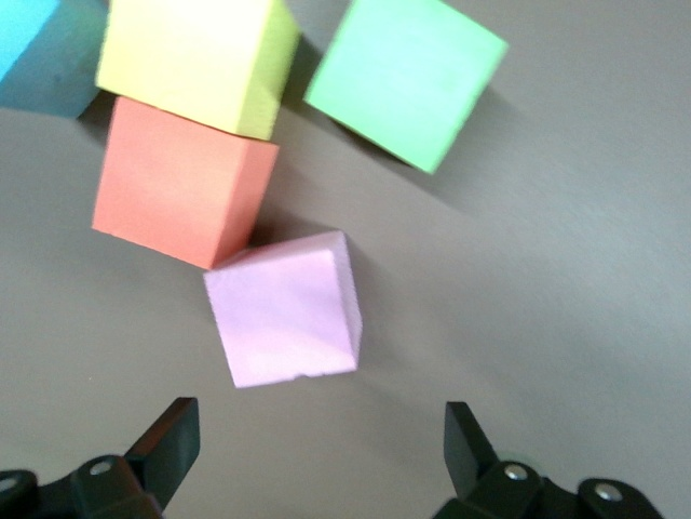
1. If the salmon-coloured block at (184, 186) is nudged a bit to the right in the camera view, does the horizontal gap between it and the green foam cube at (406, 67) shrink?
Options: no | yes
yes
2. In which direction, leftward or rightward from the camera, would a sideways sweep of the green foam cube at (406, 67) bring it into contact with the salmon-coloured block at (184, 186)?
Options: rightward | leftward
leftward
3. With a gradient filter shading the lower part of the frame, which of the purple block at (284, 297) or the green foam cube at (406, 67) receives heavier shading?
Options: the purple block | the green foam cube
the purple block
